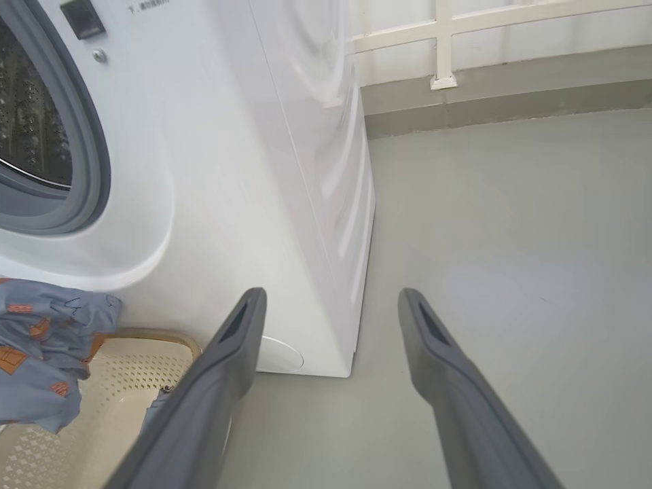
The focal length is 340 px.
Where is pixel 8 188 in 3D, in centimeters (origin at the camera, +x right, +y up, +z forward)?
(-37.3, 6.6, 37.9)

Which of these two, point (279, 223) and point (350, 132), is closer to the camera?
point (279, 223)

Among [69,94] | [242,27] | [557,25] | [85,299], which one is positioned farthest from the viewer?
[557,25]

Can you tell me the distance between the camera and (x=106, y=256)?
37.4cm

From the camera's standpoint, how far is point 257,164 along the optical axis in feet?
0.77

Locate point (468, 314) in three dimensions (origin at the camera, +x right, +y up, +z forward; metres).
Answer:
(0.212, -0.103, 0.503)

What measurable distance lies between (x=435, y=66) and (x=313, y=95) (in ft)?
2.78

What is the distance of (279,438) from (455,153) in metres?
0.74

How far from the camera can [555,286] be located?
503mm

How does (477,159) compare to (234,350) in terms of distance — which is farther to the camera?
(477,159)

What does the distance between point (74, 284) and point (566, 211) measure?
78.6 centimetres

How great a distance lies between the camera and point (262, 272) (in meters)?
0.32

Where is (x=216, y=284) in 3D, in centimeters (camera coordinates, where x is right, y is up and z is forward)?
(-11.1, -4.2, 34.5)

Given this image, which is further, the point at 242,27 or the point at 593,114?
the point at 593,114

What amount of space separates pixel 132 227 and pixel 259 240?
143 millimetres

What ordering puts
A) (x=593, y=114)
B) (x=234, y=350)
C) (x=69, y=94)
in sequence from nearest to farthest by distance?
(x=234, y=350), (x=69, y=94), (x=593, y=114)

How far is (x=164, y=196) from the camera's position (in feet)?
0.92

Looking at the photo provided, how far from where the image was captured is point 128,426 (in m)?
0.49

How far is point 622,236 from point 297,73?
22.92 inches

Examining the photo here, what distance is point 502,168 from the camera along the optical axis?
759mm

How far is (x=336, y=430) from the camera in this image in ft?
1.39

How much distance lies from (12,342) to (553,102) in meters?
1.13

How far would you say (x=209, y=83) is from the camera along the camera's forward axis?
0.20 metres
